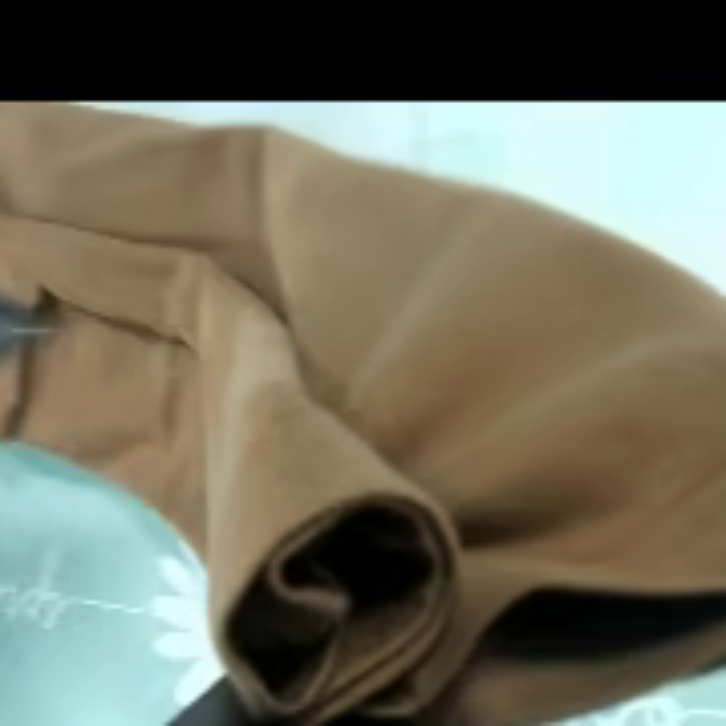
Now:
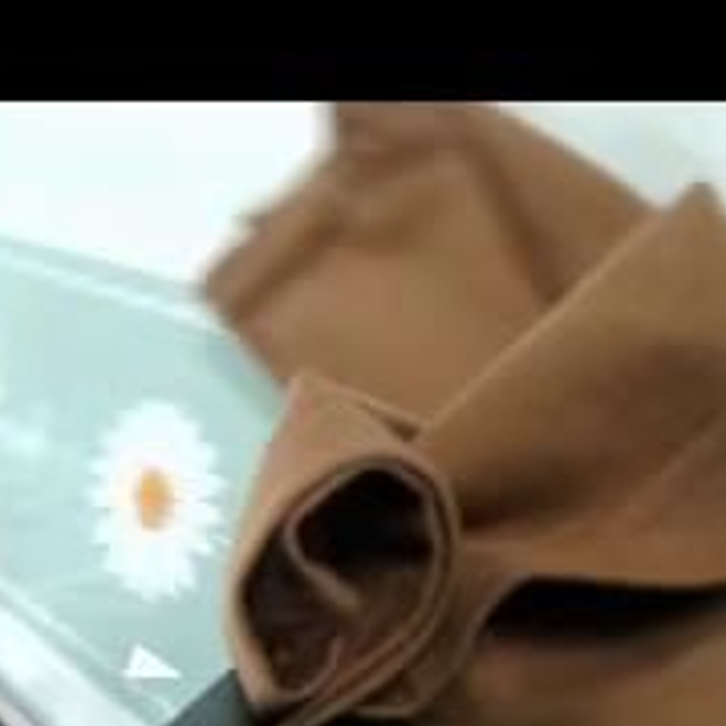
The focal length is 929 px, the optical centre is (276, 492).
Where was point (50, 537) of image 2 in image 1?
out of view
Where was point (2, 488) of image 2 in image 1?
out of view
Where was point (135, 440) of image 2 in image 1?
out of view
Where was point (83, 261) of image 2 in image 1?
out of view
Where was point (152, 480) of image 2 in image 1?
out of view
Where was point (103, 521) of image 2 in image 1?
out of view
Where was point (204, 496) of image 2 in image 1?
out of view
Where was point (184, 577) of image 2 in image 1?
out of view
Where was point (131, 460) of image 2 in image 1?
out of view
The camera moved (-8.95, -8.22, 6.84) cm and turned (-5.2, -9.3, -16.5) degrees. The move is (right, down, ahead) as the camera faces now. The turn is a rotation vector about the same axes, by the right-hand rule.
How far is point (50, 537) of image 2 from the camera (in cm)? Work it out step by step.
Match in image 1: out of view, so can't triangulate
Depth by eye ≈ 66.7 cm
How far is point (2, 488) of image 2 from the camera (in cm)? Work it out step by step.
Match in image 1: out of view, so can't triangulate
Depth by eye ≈ 71.1 cm
